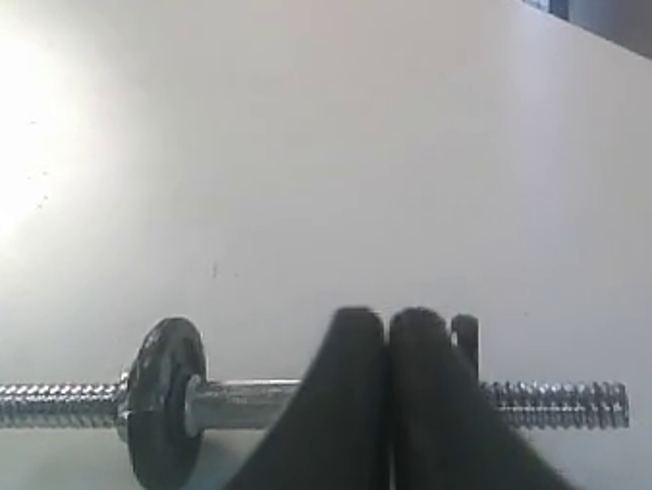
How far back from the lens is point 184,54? 895 mm
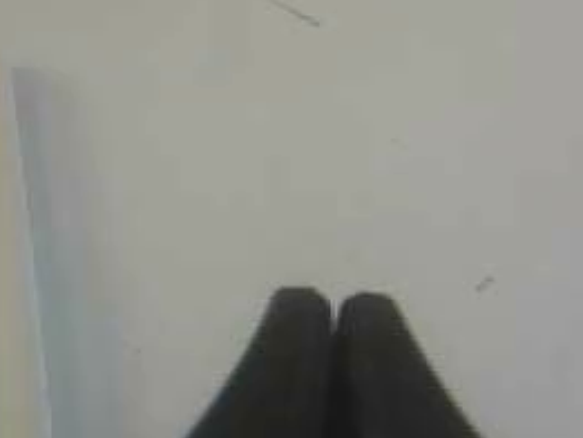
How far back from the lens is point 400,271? 346 mm
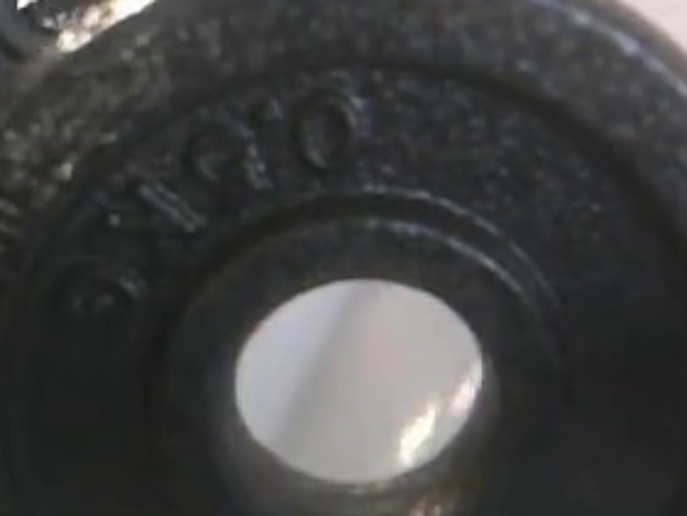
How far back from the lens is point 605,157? 101 mm
